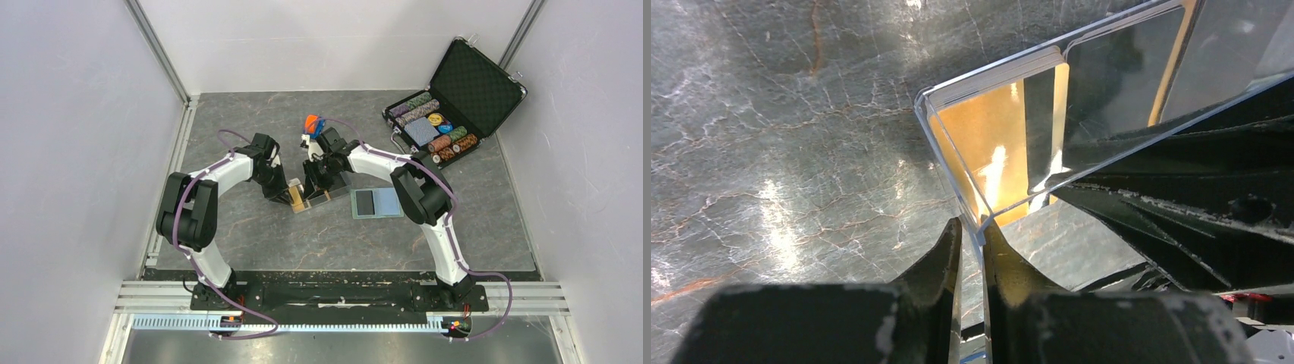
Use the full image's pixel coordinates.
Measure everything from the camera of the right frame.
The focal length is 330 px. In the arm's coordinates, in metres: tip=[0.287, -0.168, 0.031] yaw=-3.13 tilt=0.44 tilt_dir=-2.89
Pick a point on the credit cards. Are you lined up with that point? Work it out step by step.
Credit cards: at (996, 144)
Where the gripper would land: (964, 207)
Error right in the image ≈ 0.016 m
Error up in the image ≈ 0.032 m
Image right, in the arm's axes = (cos(yaw), sin(yaw)) = (cos(-3.13), sin(-3.13)) = (-1.000, -0.012)
Image up, in the arm's axes = (-sin(yaw), cos(yaw)) = (0.012, -1.000)
Move = error right * image right + error up * image up = 0.016 * (-1.000, -0.012) + 0.032 * (0.012, -1.000) = (-0.016, -0.032) m
Goal = tip + move = (0.287, -0.168) + (-0.016, -0.032) = (0.271, -0.200) m
Distance to move = sqrt((-0.016)^2 + (-0.032)^2) = 0.036 m
Lined up (within 0.02 m)? 0.036 >= 0.02, so no
